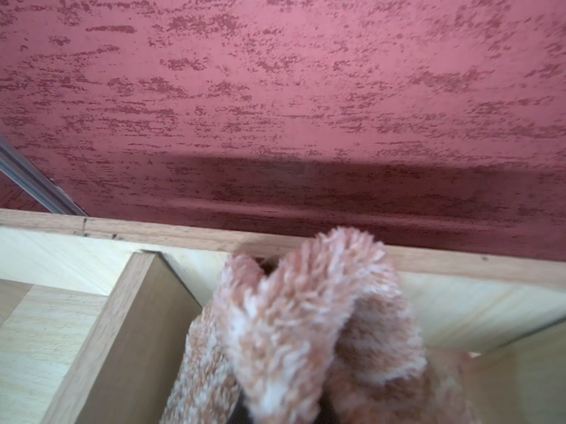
The range from the camera to the spot at pixel (457, 152) is 33 cm.
The back panel seen at (54, 253) and the spot at pixel (96, 228) differ in depth, and the closer of them is the spot at pixel (96, 228).
From the lens, the spot at pixel (52, 292) is about 22 cm away.
By my estimate, the spot at pixel (508, 93) is 27 cm from the camera.
